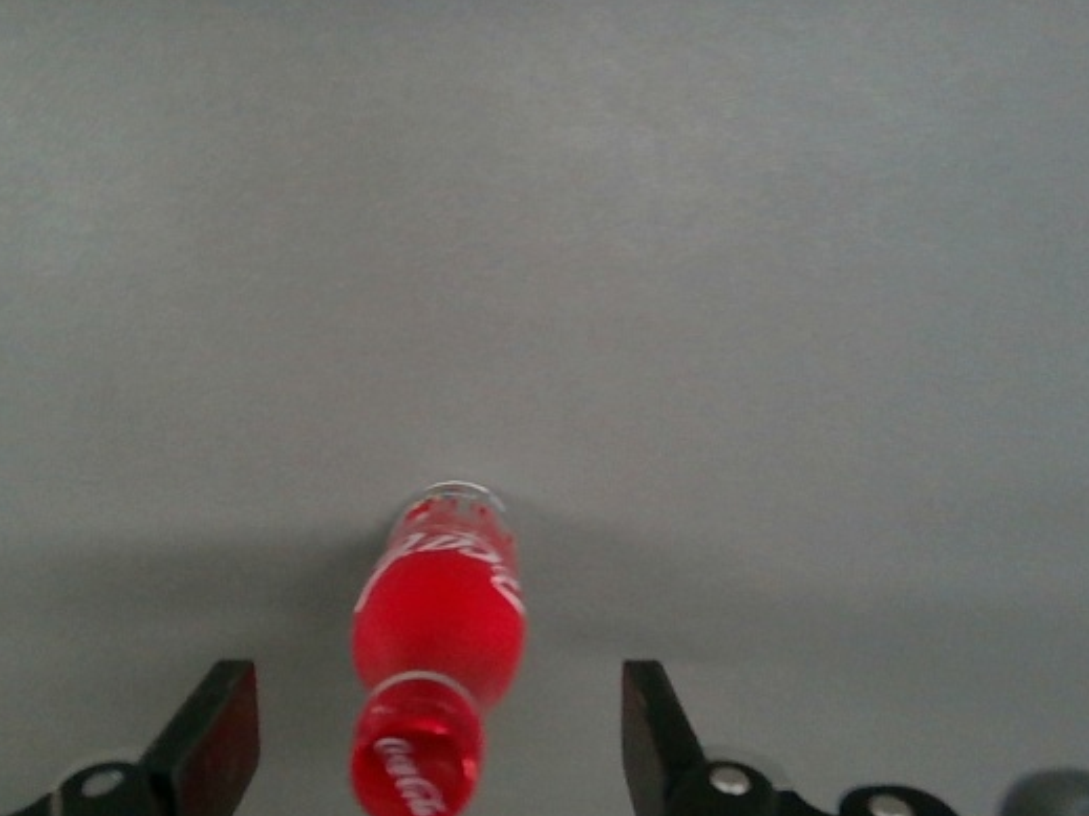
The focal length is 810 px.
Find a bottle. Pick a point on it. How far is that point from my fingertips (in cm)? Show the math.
Where the fingertips would meet: at (429, 690), depth: about 15.5 cm
Bottle: at (439, 615), depth: about 21.0 cm
Forward = object depth - fingertip depth = 21.0 - 15.5 = 5.5 cm
Right of the fingertips: about -0.1 cm
Down from the fingertips: about 0.0 cm
Distance = sqrt(forward^2 + right^2 + down^2) = sqrt(5.5^2 + (-0.1)^2 + 0.0^2) = 5.5 cm
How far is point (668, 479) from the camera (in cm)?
34.4
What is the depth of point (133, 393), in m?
0.34
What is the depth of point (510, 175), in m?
0.33
